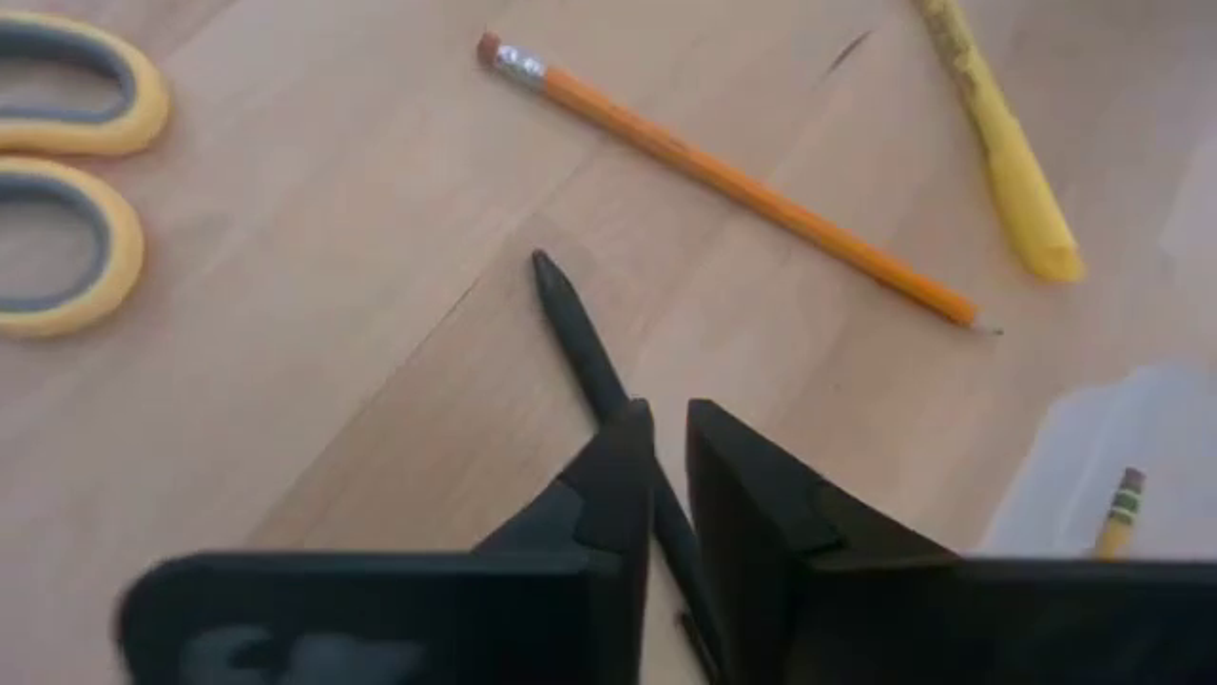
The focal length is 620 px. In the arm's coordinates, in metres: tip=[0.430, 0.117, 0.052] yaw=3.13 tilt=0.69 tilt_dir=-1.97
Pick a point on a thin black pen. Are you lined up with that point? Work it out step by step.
Thin black pen: at (586, 356)
Going straight down, the gripper lands at: (586, 466)
Error right in the image ≈ -0.002 m
Error up in the image ≈ 0.028 m
Image right, in the arm's axes = (cos(yaw), sin(yaw)) = (cos(3.13), sin(3.13)) = (-1.000, 0.012)
Image up, in the arm's axes = (-sin(yaw), cos(yaw)) = (-0.012, -1.000)
Move = error right · image right + error up · image up = -0.002 · (-1.000, 0.012) + 0.028 · (-0.012, -1.000) = (0.002, -0.028) m
New position = tip + move = (0.430, 0.117) + (0.002, -0.028) = (0.432, 0.089) m
Length of the move = √(0.002² + (-0.028)²) = 0.028 m
Lined up (within 0.02 m)? 0.028 ≥ 0.02, so no
